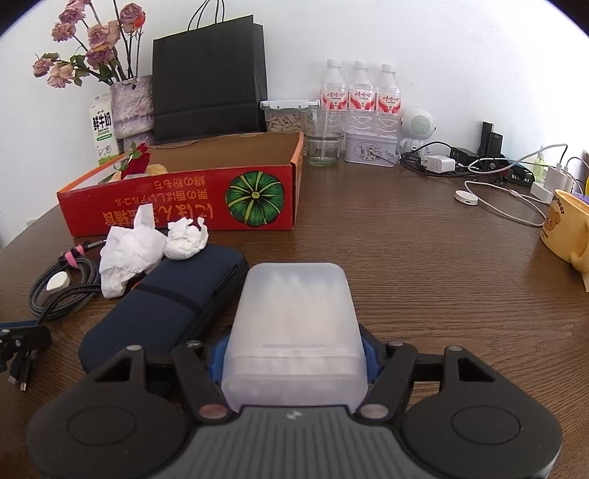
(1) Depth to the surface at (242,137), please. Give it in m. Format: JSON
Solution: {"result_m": 0.431}
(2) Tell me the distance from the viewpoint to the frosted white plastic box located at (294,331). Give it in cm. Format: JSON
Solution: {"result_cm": 10.9}
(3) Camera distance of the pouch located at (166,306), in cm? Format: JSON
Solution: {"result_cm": 15.4}
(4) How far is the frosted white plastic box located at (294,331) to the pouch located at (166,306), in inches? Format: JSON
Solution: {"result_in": 3.6}
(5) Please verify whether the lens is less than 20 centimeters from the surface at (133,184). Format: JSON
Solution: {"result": false}
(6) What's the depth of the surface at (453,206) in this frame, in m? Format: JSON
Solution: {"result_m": 0.349}
